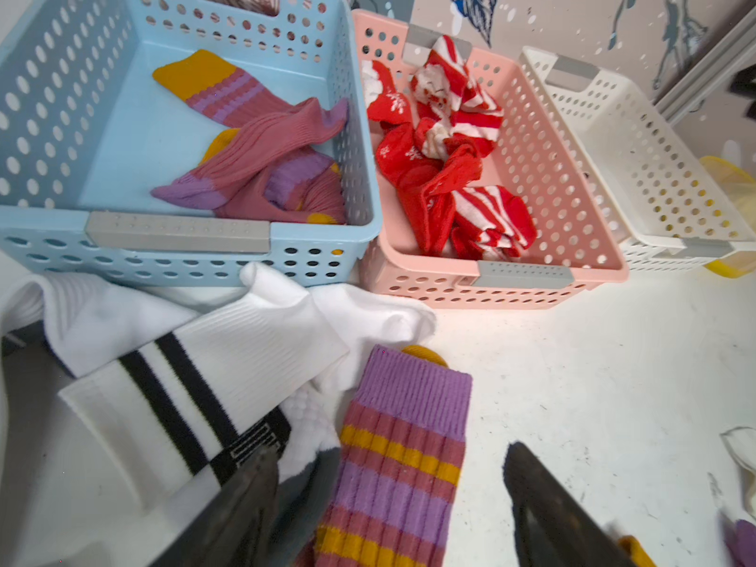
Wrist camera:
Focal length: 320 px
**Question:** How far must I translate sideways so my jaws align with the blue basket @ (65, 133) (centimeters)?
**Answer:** Left: 22.1 centimeters

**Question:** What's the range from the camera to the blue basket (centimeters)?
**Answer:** 21.9 centimeters

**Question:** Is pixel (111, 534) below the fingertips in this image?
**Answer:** Yes

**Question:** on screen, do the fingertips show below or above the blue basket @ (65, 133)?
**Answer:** Below

